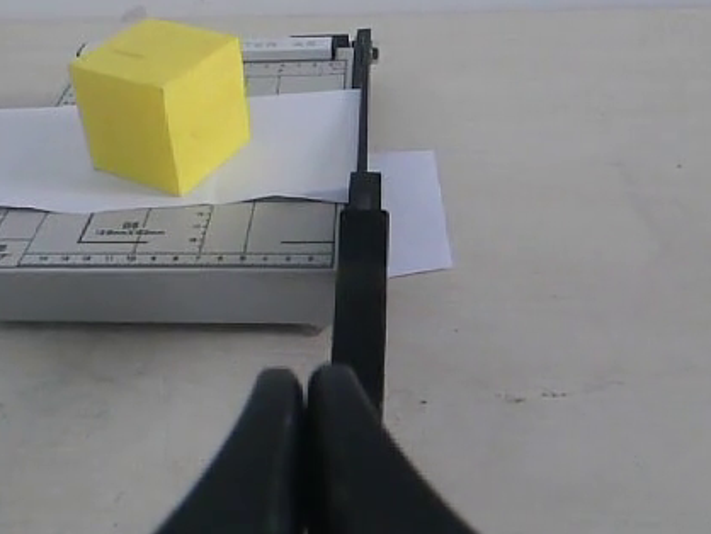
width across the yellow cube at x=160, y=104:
8.2 centimeters
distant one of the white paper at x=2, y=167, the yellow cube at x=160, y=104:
the white paper
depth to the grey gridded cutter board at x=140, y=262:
36.8 centimeters
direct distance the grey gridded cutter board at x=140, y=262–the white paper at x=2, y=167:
11.9 centimeters
